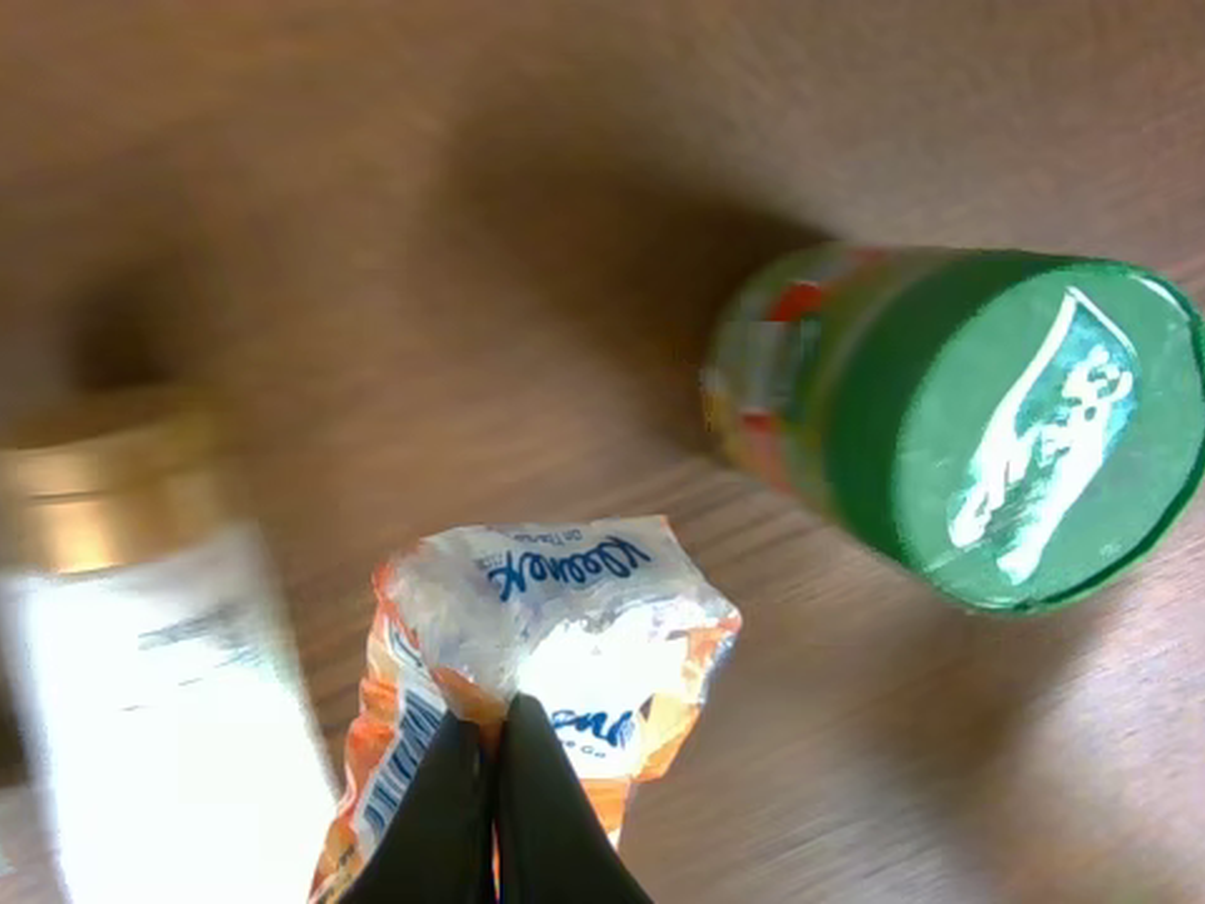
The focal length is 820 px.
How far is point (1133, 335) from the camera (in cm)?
14.2
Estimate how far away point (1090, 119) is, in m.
0.220
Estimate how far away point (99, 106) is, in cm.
18.0
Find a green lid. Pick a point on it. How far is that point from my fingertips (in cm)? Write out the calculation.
Where the fingertips would meet: pixel (494, 742), depth ≈ 9.5 cm
Green lid: pixel (1028, 403), depth ≈ 14.2 cm
Forward = object depth − fingertip depth = 14.2 − 9.5 = 4.7 cm
Right of the fingertips ≈ 9.3 cm
Down from the fingertips ≈ -4.3 cm
Total distance = √(forward² + right² + down²) = √(4.7² + 9.3² + (-4.3)²) = 11.3 cm
